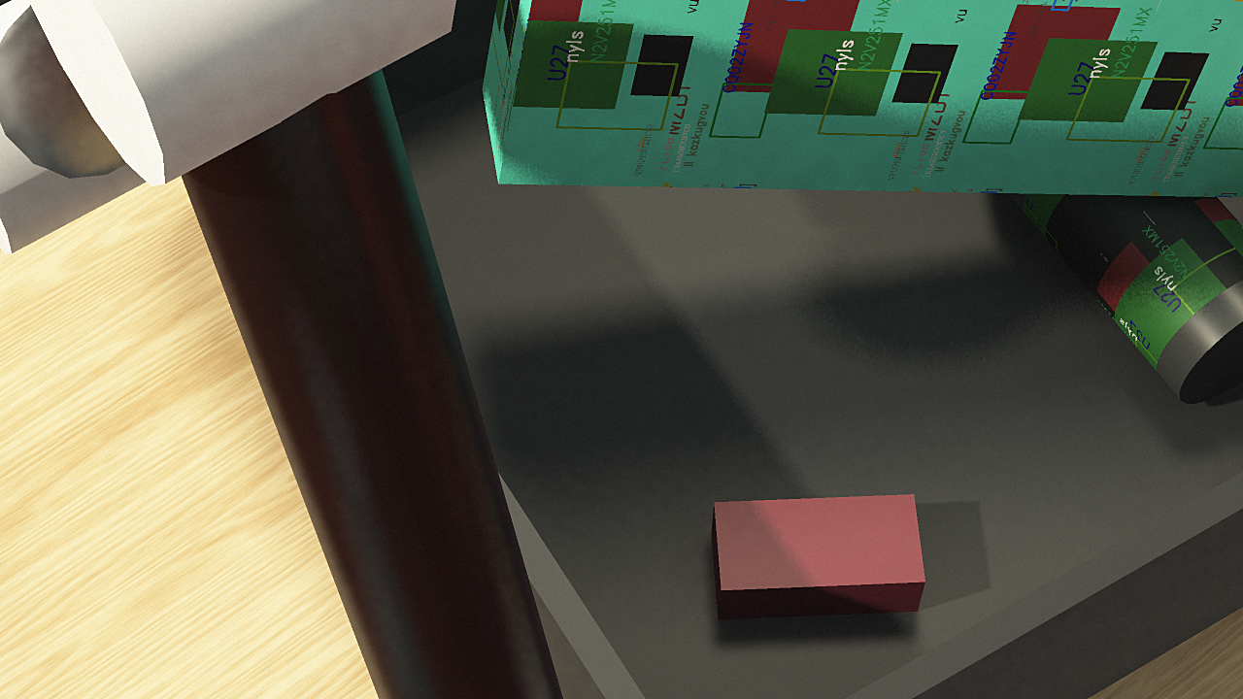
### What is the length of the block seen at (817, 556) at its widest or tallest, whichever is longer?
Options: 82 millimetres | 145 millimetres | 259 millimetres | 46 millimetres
82 millimetres

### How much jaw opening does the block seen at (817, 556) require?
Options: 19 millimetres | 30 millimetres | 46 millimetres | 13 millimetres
46 millimetres

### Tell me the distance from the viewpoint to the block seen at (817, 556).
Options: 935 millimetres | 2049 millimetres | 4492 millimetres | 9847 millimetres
935 millimetres

